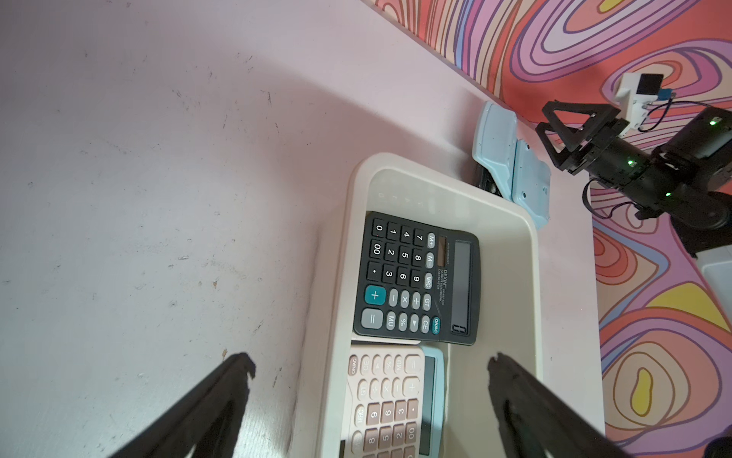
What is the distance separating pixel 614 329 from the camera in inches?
25.03

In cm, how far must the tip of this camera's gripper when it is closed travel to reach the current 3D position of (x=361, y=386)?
18.8

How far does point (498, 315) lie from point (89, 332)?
0.37 metres

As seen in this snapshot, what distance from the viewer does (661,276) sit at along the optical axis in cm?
58.6

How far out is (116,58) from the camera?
23.2 cm

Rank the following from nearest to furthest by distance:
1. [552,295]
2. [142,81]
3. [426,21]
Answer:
1. [142,81]
2. [426,21]
3. [552,295]

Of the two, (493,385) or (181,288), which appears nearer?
(493,385)

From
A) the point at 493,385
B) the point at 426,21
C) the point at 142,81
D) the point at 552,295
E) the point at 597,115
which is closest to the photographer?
the point at 493,385

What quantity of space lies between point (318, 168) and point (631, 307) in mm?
803

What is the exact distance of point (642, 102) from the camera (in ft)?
1.26

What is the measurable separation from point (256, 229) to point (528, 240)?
28.2cm

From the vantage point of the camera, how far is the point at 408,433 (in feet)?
0.90

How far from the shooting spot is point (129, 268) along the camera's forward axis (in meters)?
0.22

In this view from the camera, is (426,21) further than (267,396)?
Yes

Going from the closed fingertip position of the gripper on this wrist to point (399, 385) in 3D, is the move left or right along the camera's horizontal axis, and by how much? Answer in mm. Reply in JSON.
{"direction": "right", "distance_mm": 34}

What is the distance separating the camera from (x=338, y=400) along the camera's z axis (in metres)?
0.14

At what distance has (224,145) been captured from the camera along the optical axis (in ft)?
0.87

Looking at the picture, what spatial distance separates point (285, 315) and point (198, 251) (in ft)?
0.34

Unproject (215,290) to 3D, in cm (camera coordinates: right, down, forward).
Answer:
(-14.5, 5.9, 24.5)

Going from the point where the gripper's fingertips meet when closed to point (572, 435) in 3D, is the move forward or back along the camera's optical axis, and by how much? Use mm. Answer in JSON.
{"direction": "back", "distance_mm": 35}

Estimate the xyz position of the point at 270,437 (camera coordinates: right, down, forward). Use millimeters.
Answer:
(-96, 194, 250)

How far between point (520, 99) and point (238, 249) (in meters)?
0.62

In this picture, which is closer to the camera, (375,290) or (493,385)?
(493,385)

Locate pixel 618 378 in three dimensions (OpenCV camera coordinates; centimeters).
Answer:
(59.7, 34.1, 60.9)

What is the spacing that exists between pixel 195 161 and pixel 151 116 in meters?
0.05

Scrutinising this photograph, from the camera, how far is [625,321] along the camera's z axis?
0.62 m

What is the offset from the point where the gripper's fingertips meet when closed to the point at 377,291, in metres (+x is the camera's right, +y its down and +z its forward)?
(0.010, 0.012, 0.164)
